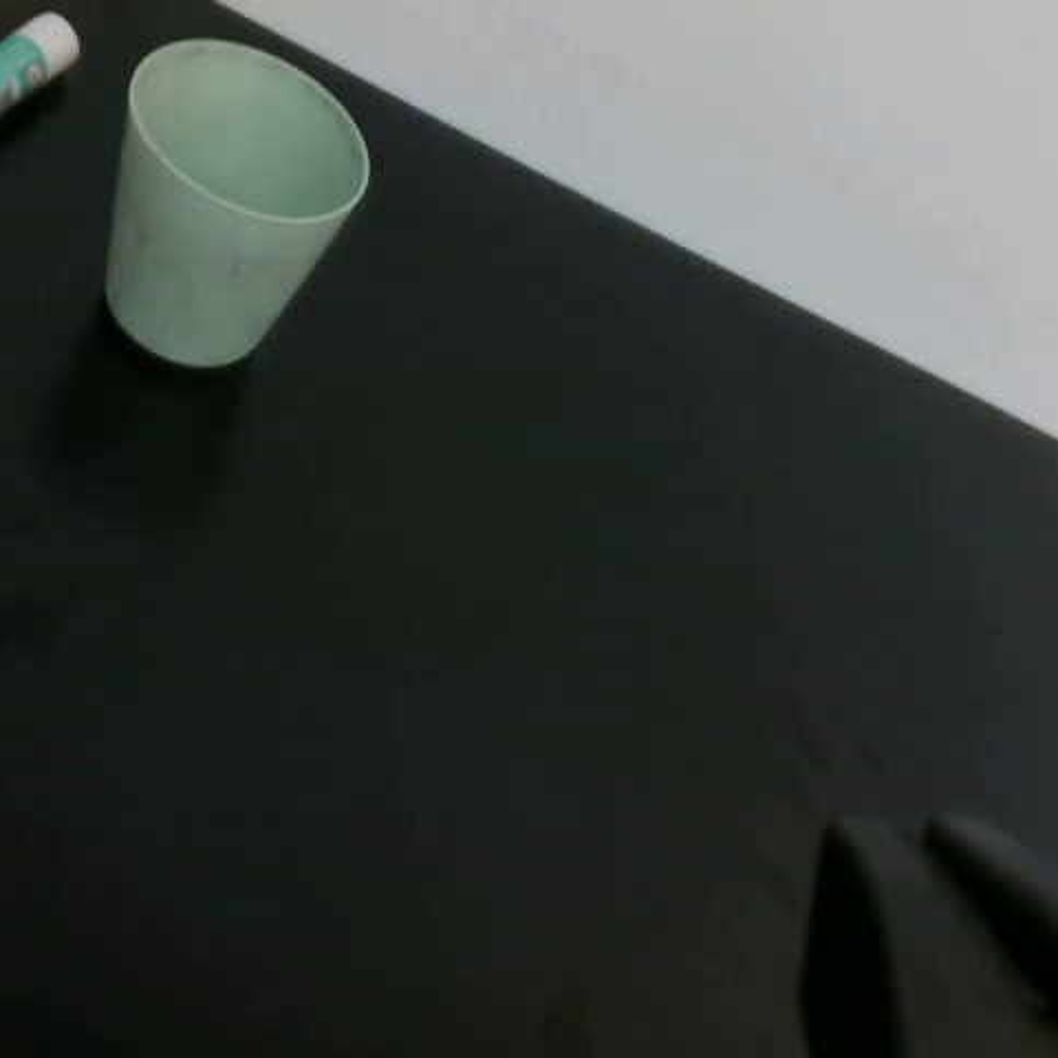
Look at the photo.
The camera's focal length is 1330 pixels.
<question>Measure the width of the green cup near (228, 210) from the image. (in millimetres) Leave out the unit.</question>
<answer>84</answer>
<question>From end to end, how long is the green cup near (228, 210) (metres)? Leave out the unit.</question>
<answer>0.122</answer>
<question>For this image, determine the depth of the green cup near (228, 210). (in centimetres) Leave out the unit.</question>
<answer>45.7</answer>
